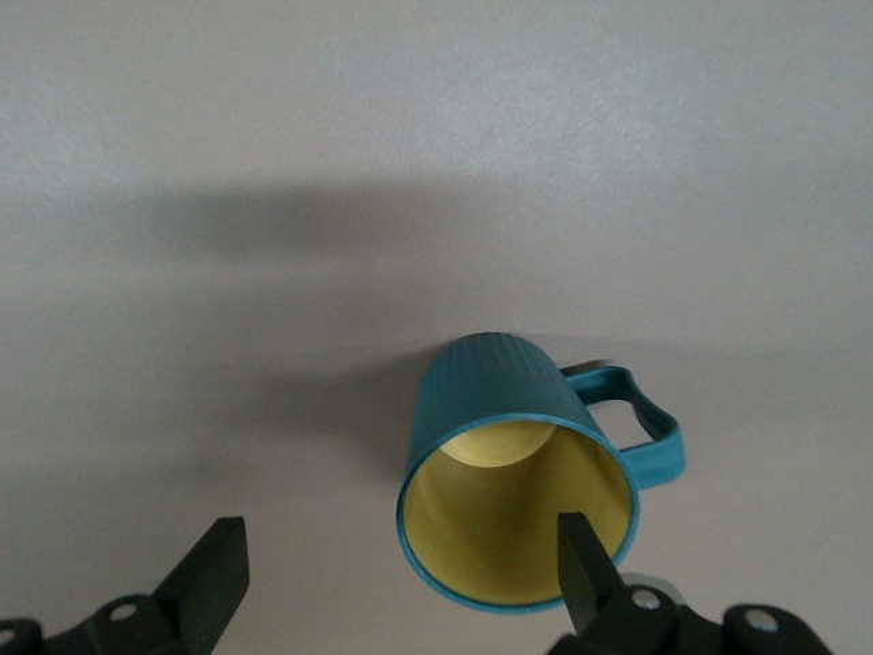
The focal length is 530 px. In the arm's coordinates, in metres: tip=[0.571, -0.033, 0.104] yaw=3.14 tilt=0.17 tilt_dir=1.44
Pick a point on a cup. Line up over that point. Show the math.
Cup: pixel (510, 450)
Spot straight below the gripper: (408, 490)
Offset right in the picture ≈ 0.045 m
Offset up in the picture ≈ -0.032 m (as if seen from straight overhead; perspective puts the point's pixel above the landing spot)
Picture right, in the arm's axes = (cos(yaw), sin(yaw)) = (cos(3.14), sin(3.14)) = (-1.000, 0.002)
Picture up, in the arm's axes = (-sin(yaw), cos(yaw)) = (-0.002, -1.000)
Move = offset right * picture right + offset up * picture up = 0.045 * (-1.000, 0.002) + (-0.032) * (-0.002, -1.000) = (-0.045, 0.032) m
Target = tip + move = (0.571, -0.033) + (-0.045, 0.032) = (0.526, -0.001) m
Distance to move = sqrt((-0.045)^2 + 0.032^2) = 0.055 m
Lined up to begin with (within 0.02 m)? 0.055 >= 0.02, so no
